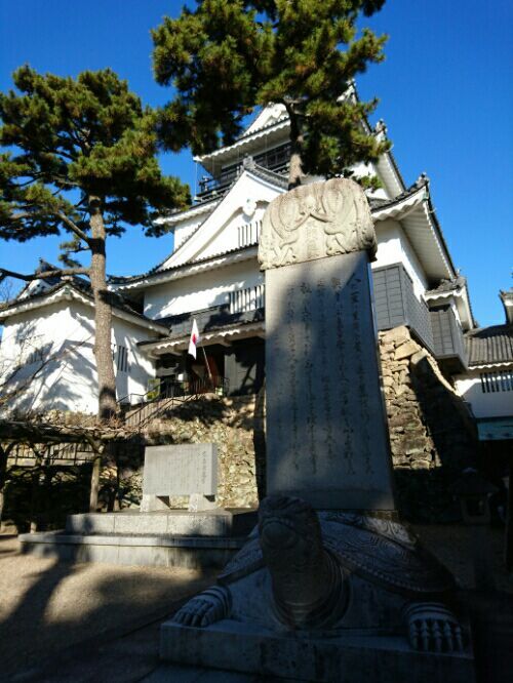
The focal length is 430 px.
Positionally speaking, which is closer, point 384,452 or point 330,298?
point 384,452

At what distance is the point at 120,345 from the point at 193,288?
12.9 ft

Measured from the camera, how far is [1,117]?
41.2ft

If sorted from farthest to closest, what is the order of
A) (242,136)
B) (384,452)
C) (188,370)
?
(242,136)
(188,370)
(384,452)

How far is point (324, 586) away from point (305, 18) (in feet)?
35.3

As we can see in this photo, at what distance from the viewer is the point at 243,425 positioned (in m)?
13.4

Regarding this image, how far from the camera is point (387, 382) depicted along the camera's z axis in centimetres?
1224

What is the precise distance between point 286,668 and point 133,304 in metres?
19.6

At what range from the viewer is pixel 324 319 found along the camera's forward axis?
14.5 feet

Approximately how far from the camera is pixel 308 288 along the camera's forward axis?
4590 mm

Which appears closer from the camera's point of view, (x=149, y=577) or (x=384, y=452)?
(x=384, y=452)

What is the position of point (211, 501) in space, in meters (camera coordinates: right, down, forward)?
(-0.93, 3.35, 8.91)

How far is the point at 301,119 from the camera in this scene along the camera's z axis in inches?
416

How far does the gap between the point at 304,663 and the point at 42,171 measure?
1481cm

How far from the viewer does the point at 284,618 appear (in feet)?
8.92

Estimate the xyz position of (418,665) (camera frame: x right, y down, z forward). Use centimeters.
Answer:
(86, 173, 228)

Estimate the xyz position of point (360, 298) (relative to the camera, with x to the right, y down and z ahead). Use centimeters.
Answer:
(106, -43, 435)

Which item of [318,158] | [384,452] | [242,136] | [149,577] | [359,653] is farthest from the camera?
[242,136]

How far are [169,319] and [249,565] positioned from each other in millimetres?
16169

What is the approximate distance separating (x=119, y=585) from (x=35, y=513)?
5.66 metres

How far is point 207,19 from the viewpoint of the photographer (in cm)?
959

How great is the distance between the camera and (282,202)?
5004 mm

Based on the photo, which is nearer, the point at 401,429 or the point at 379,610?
the point at 379,610
